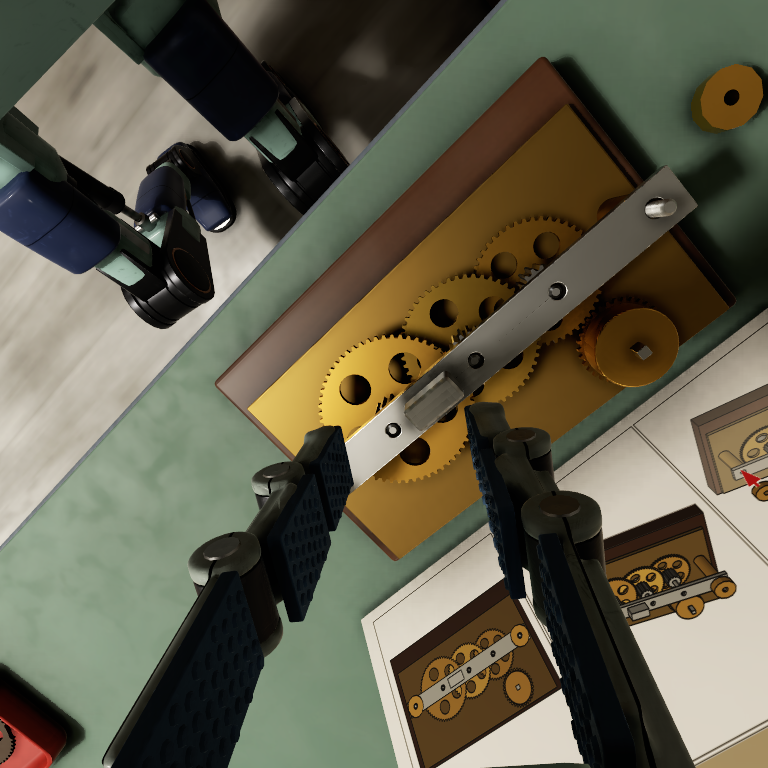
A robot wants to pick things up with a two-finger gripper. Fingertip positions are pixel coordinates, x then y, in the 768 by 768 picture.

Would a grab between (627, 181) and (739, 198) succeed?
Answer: No

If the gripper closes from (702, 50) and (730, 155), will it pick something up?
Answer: Yes

